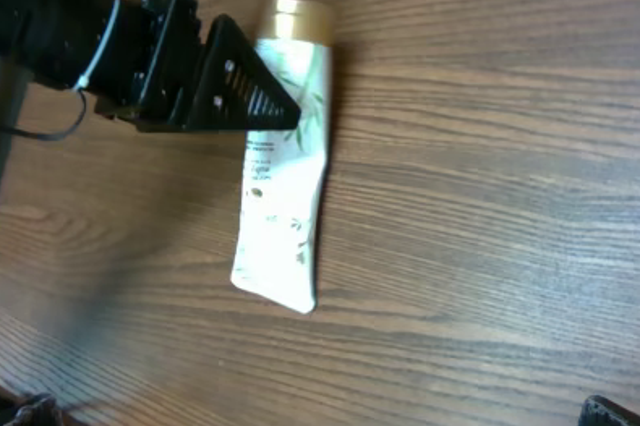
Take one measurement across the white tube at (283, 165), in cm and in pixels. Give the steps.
Actual size ~ 21.0 cm
Endpoints: (272, 301), (297, 0)
Apparent size = sqrt((297 - 272)**2 + (301 - 0)**2) = 302 px
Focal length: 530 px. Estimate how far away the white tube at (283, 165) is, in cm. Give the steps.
Distance from the camera = focal length * actual size / apparent size = 530 * 21.0 / 302 = 36.9 cm
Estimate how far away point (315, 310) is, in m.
0.38
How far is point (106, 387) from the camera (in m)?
0.48
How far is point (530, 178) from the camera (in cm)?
32.0
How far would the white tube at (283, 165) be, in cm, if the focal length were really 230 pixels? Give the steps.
Distance from the camera = focal length * actual size / apparent size = 230 * 21.0 / 302 = 16.0 cm
